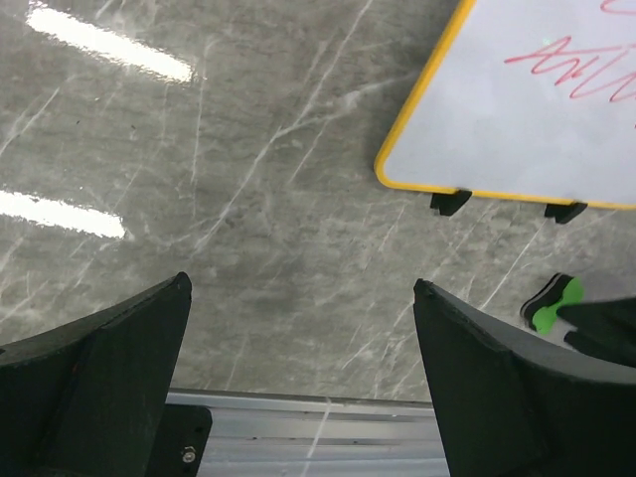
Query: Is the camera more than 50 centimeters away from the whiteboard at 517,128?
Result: no
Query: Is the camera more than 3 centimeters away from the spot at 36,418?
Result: yes
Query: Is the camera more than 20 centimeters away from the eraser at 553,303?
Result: yes
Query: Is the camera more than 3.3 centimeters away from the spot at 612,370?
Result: yes
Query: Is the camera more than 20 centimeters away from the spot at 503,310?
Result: yes
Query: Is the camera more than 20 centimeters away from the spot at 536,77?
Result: yes
